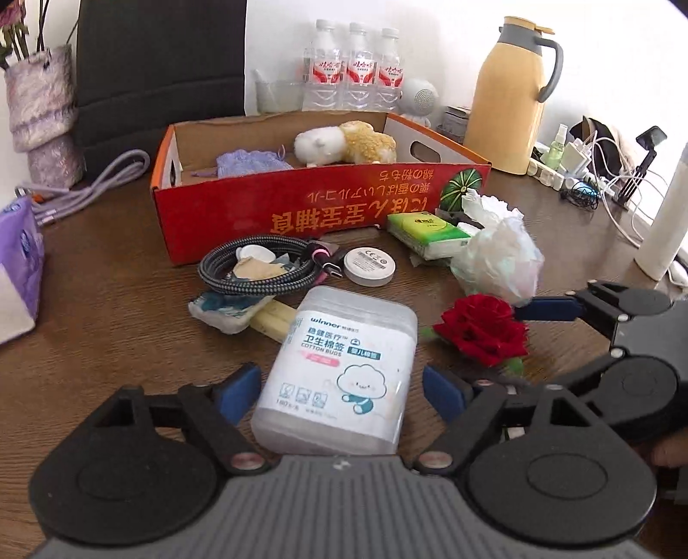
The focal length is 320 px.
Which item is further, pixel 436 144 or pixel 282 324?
pixel 436 144

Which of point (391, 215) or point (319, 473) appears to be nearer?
point (319, 473)

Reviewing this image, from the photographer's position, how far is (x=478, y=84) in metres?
0.478

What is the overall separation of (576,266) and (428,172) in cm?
21.8

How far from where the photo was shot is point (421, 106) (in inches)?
21.43

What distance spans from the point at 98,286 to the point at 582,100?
52.68 inches

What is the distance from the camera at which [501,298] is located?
0.678ft

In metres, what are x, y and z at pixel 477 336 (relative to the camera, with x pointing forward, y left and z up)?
(0.179, -0.080, -0.029)

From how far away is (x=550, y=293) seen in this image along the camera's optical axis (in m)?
0.263

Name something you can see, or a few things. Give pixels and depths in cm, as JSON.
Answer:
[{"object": "cotton bud box", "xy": [340, 370], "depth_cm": 13.6}]

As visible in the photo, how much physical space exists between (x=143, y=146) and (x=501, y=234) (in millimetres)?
463

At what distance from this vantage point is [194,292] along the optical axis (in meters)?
0.221

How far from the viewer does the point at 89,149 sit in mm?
327

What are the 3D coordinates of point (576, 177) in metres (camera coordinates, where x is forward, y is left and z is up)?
(0.595, -0.566, 0.268)

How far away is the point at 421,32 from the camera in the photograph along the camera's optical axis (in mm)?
492

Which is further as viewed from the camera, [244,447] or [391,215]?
[391,215]

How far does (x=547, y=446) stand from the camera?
5.5 centimetres

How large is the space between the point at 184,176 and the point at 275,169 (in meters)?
0.126
